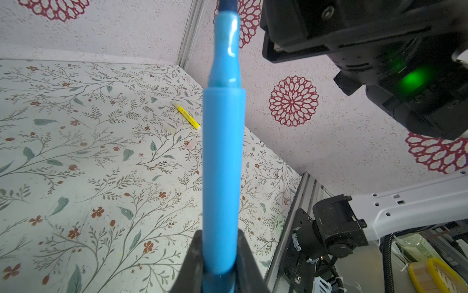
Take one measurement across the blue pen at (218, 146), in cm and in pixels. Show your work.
Real size ≈ 1.4 cm
Edge pixels: (202, 146), (242, 147)
Apparent size = √((242 − 202)² + (147 − 146)²) = 40 px
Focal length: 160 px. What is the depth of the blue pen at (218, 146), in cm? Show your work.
Distance from the camera = focal length × real size ÷ apparent size = 160 × 1.4 ÷ 40 = 5.6 cm
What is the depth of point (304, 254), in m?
0.37
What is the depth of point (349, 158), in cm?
54.6
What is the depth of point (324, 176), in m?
0.61
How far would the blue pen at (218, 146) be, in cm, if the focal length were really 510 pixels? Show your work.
Distance from the camera = focal length × real size ÷ apparent size = 510 × 1.4 ÷ 40 = 17.9 cm
